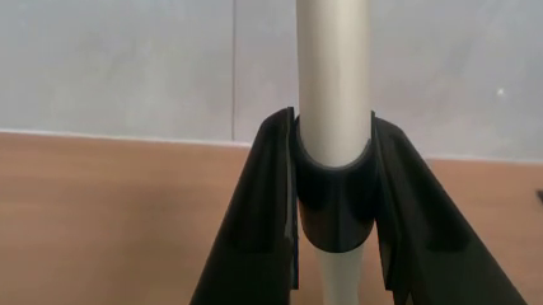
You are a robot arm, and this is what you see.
Estimate the camera's range to the surface at (277, 38).
About 596 mm
From the camera, how far is the surface at (186, 64)?
About 628 mm
Give me the range from the camera to the surface at (249, 97).
About 667 mm
